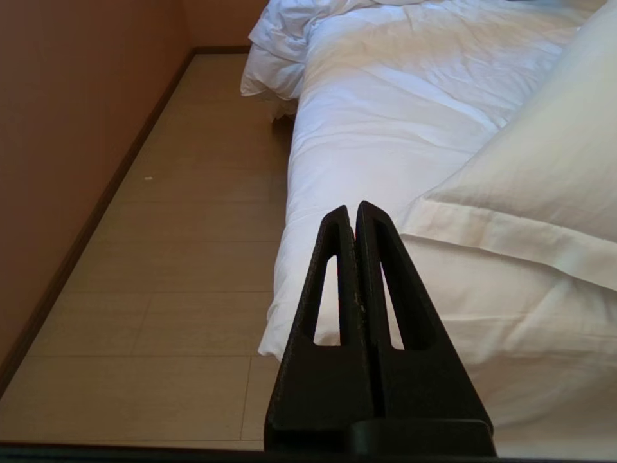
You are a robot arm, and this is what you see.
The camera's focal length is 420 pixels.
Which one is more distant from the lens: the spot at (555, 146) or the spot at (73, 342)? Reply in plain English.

the spot at (73, 342)

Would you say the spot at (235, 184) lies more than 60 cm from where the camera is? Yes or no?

yes

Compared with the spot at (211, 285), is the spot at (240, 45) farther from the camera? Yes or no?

yes

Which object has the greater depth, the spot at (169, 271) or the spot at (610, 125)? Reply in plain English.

Looks like the spot at (169, 271).

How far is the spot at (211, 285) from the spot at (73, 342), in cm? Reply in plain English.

About 39 cm, straight-line.

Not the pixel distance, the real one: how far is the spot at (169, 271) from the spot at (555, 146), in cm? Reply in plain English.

They're about 112 cm apart.

